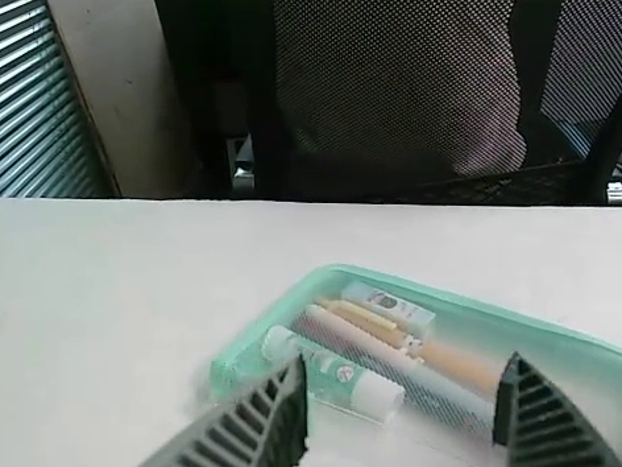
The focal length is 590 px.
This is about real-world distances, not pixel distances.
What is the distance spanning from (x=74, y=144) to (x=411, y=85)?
0.690m

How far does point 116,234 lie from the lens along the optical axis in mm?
483

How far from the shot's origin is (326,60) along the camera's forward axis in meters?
0.646

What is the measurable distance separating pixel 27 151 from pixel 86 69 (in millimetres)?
206

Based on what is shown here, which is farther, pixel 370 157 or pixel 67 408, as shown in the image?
pixel 370 157

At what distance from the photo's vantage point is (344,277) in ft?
1.350

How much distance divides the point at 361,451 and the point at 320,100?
1.532 ft

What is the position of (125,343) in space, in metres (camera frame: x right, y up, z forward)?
(-0.113, -0.068, 0.369)

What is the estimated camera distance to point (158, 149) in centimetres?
137.9

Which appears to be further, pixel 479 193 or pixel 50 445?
pixel 479 193

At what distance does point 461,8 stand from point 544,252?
29.1cm

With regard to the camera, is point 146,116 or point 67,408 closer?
point 67,408

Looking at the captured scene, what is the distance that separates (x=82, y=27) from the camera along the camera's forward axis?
1069 mm

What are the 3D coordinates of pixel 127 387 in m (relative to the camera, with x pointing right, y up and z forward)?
(-0.103, -0.086, 0.336)

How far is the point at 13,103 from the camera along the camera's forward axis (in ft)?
3.070

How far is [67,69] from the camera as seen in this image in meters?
1.057

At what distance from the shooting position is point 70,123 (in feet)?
3.545
